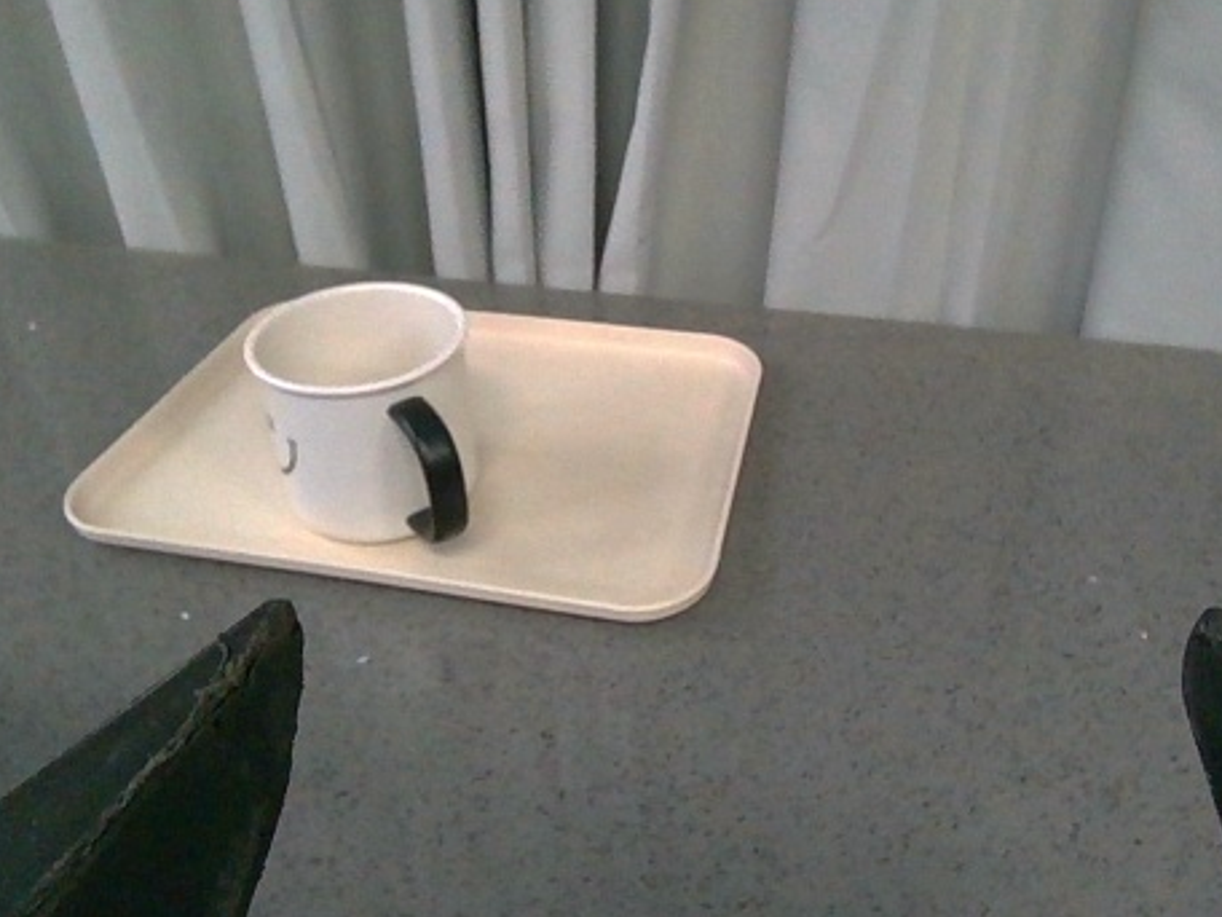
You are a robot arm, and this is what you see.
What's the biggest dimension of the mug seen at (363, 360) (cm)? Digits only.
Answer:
11.8
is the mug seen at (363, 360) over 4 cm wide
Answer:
yes
